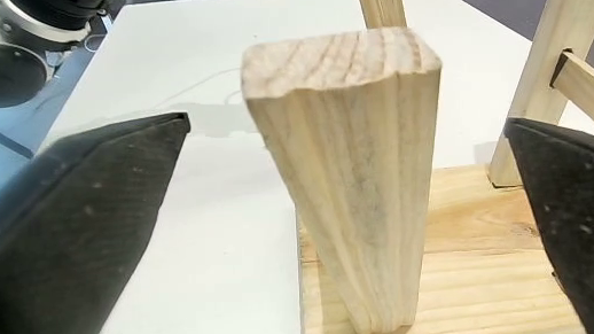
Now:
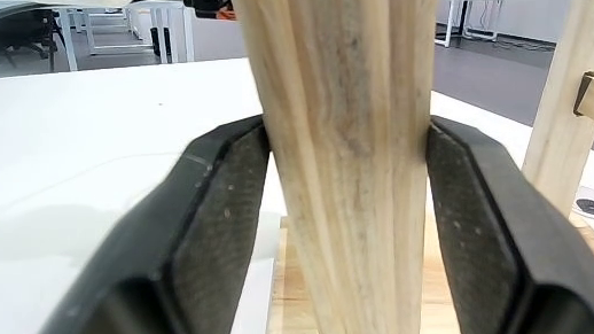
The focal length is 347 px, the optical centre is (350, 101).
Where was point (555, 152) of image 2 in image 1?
hidden
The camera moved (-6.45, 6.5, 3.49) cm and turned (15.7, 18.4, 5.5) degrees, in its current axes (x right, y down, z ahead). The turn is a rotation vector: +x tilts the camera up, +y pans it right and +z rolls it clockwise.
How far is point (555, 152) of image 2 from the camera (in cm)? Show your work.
Same point in image 1: hidden, so can't triangulate
Depth by eye ≈ 24.9 cm
